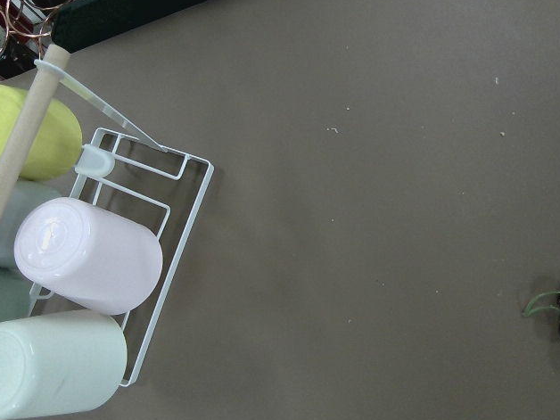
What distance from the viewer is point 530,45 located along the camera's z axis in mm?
411

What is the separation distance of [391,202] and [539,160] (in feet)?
0.47

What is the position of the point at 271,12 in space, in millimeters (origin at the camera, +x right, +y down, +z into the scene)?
(-9, -214, 451)

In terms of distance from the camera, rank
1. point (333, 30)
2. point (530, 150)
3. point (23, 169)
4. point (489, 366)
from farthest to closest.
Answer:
point (333, 30), point (530, 150), point (489, 366), point (23, 169)

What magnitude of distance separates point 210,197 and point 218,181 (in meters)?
0.02

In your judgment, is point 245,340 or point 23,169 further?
point 245,340

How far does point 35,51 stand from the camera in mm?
522

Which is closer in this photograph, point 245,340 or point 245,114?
point 245,340

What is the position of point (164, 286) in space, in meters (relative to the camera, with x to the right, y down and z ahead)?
(-0.112, 0.074, 0.402)

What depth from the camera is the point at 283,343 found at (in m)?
0.39

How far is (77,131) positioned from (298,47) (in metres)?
0.23

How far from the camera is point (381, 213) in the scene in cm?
39.7

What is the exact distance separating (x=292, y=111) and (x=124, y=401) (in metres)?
0.33

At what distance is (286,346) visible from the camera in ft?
1.26

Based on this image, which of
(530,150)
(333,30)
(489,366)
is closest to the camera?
(489,366)

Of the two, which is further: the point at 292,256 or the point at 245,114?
the point at 245,114

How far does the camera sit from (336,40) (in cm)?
43.6

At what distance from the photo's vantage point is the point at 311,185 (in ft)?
1.35

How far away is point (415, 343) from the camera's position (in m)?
0.37

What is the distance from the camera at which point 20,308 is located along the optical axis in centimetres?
33.4

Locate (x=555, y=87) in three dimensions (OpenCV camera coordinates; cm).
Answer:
(26.6, -11.8, 40.1)

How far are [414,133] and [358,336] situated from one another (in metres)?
0.20

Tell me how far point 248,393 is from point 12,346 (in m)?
0.21
